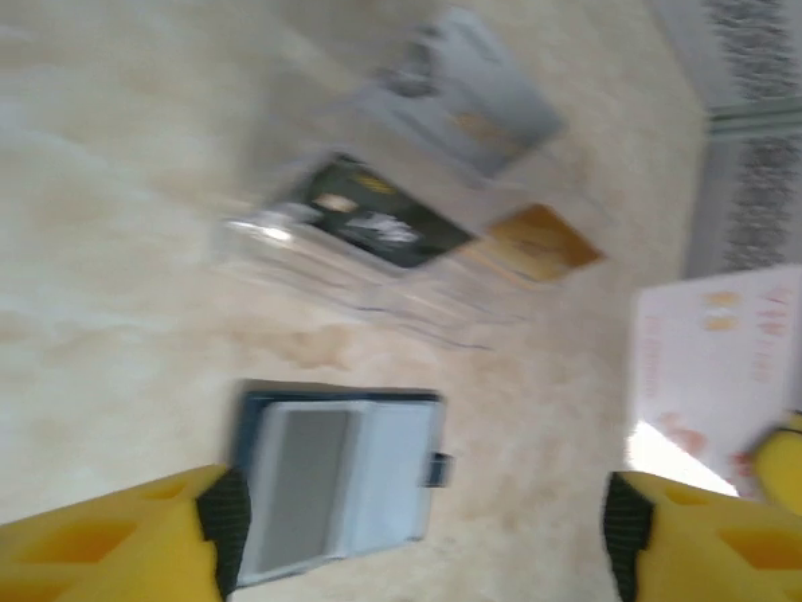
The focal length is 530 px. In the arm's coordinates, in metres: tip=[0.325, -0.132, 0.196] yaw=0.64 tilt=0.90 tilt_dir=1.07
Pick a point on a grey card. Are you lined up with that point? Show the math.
Grey card: pixel (454, 92)
Where the gripper would land if it went straight down: (87, 348)
Gap right in the picture ~ 0.110 m
Gap up in the picture ~ 0.104 m
Picture right, in the arm's axes = (cos(yaw), sin(yaw)) = (cos(0.64), sin(0.64)) = (0.802, 0.597)
Picture up, in the arm's axes = (-sin(yaw), cos(yaw)) = (-0.597, 0.802)
Move = gap right * picture right + gap up * picture up = 0.110 * (0.802, 0.597) + 0.104 * (-0.597, 0.802) = (0.026, 0.149) m
New position = tip + move = (0.325, -0.132) + (0.026, 0.149) = (0.351, 0.017) m
Distance to move = sqrt(0.026**2 + 0.149**2) = 0.151 m
Lined up (within 0.02 m)? 0.151 >= 0.02, so no
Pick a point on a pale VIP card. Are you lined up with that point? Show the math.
Pale VIP card: pixel (718, 340)
Where the gripper would land if it went straight down: (87, 348)
Gap right in the picture ~ 0.112 m
Gap up in the picture ~ 0.014 m
Picture right, in the arm's axes = (cos(yaw), sin(yaw)) = (cos(0.64), sin(0.64)) = (0.802, 0.597)
Picture up, in the arm's axes = (-sin(yaw), cos(yaw)) = (-0.597, 0.802)
Move = gap right * picture right + gap up * picture up = 0.112 * (0.802, 0.597) + 0.014 * (-0.597, 0.802) = (0.081, 0.078) m
New position = tip + move = (0.325, -0.132) + (0.081, 0.078) = (0.406, -0.054) m
Distance to move = sqrt(0.081**2 + 0.078**2) = 0.112 m
Lined up (within 0.02 m)? 0.112 >= 0.02, so no
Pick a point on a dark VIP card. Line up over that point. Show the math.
Dark VIP card: pixel (356, 206)
Where the gripper would land if it went straight down: (87, 348)
Gap right in the picture ~ 0.092 m
Gap up in the picture ~ 0.059 m
Picture right, in the arm's axes = (cos(yaw), sin(yaw)) = (cos(0.64), sin(0.64)) = (0.802, 0.597)
Picture up, in the arm's axes = (-sin(yaw), cos(yaw)) = (-0.597, 0.802)
Move = gap right * picture right + gap up * picture up = 0.092 * (0.802, 0.597) + 0.059 * (-0.597, 0.802) = (0.039, 0.102) m
New position = tip + move = (0.325, -0.132) + (0.039, 0.102) = (0.364, -0.030) m
Distance to move = sqrt(0.039**2 + 0.102**2) = 0.109 m
Already lined up (within 0.02 m)? 0.109 >= 0.02, so no
